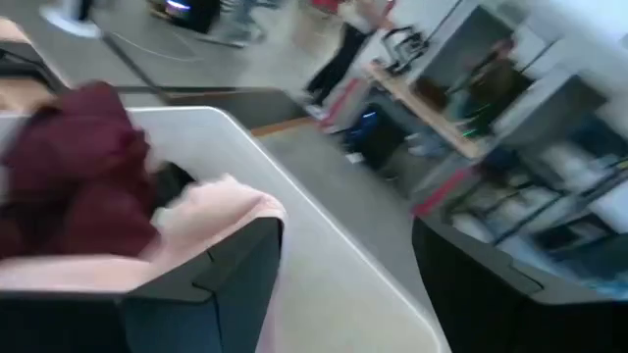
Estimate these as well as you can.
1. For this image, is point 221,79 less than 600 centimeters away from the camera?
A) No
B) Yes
B
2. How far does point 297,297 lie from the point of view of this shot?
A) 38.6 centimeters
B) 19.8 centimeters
A
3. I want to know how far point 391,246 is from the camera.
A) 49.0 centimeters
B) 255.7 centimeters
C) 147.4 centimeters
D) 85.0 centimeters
B
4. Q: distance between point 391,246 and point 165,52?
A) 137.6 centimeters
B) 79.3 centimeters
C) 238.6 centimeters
C
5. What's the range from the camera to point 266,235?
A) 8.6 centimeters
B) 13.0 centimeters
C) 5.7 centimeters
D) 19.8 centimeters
A
